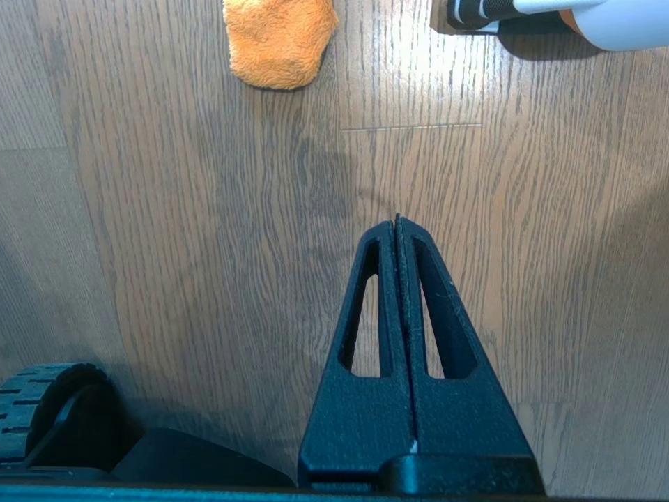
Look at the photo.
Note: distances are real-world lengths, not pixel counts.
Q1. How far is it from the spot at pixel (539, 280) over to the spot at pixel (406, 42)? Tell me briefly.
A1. Approximately 26.7 cm.

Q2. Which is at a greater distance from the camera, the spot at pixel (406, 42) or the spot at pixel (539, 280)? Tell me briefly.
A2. Farther: the spot at pixel (539, 280)

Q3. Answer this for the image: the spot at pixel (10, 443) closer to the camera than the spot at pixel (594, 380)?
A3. Yes

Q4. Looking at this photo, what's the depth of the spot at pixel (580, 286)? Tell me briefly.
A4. Roughly 45.5 cm.

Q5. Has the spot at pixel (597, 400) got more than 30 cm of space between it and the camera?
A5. Yes

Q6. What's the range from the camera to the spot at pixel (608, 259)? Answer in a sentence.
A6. That's 44.3 cm.

